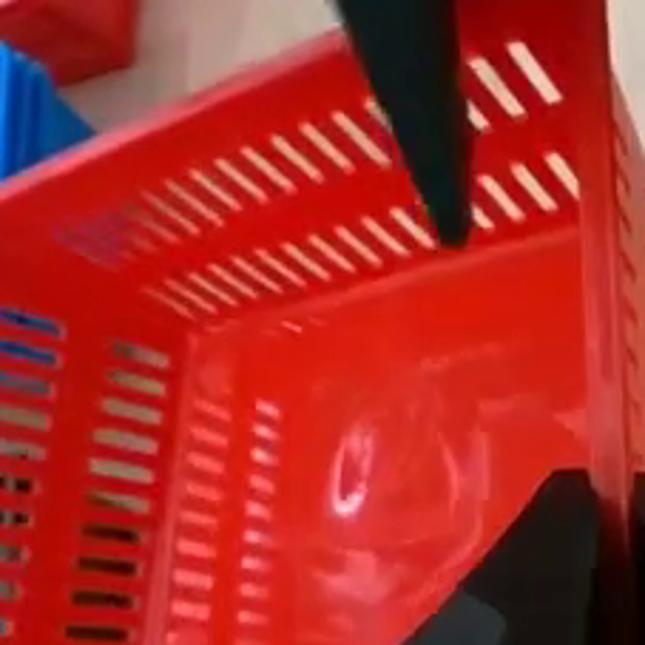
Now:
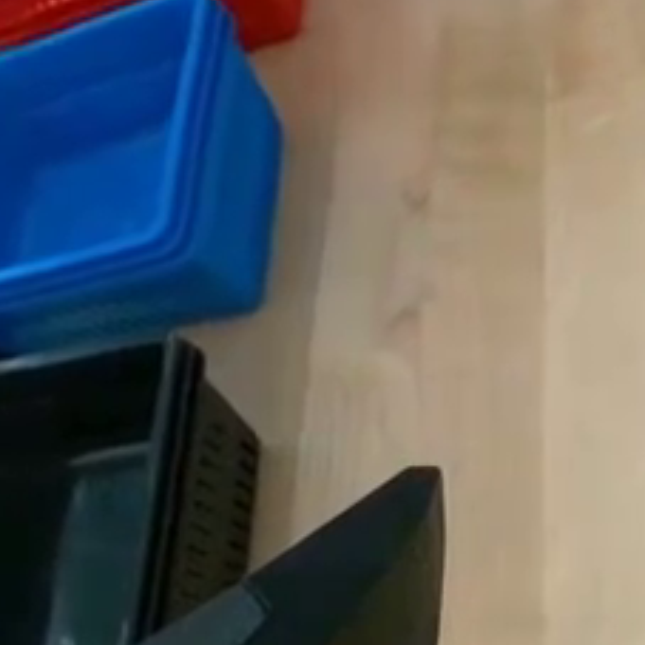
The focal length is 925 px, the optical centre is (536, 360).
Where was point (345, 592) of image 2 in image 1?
on the gripper
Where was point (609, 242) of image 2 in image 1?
hidden
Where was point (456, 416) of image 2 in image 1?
hidden
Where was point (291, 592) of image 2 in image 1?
on the gripper
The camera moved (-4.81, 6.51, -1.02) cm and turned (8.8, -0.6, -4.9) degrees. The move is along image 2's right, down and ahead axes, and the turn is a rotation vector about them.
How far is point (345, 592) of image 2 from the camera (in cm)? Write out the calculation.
Match in image 1: it moves with the camera, so can't triangulate
Depth ~ 7.4 cm
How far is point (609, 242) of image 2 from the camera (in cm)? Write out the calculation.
Match in image 1: hidden, so can't triangulate
Depth ~ 31.6 cm
